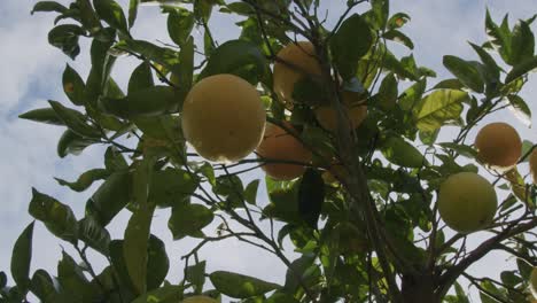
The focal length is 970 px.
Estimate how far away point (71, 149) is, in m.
1.165
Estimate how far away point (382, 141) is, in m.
1.169
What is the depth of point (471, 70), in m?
1.206
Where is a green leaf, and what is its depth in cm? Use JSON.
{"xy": [138, 247], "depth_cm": 88.5}
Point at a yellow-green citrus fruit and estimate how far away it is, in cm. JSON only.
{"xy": [223, 118], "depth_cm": 94.2}
